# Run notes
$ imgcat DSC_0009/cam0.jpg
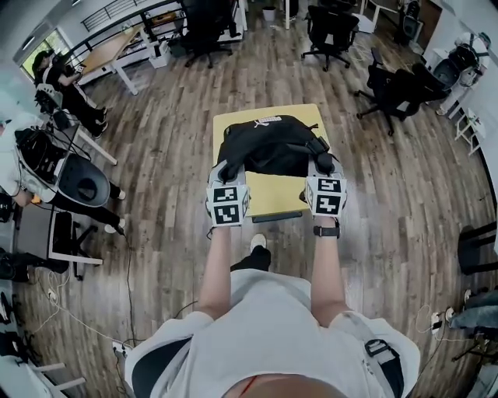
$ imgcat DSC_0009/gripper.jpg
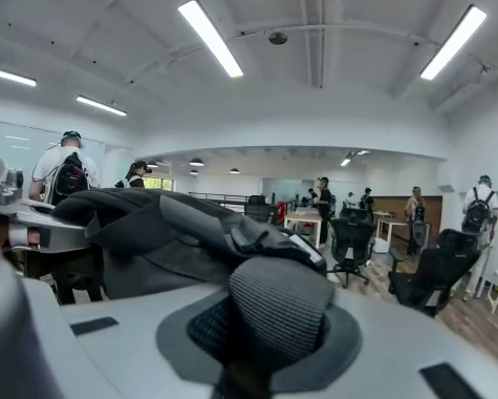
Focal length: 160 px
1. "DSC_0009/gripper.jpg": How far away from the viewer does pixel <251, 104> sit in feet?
10.2
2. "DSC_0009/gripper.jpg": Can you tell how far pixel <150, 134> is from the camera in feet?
13.8
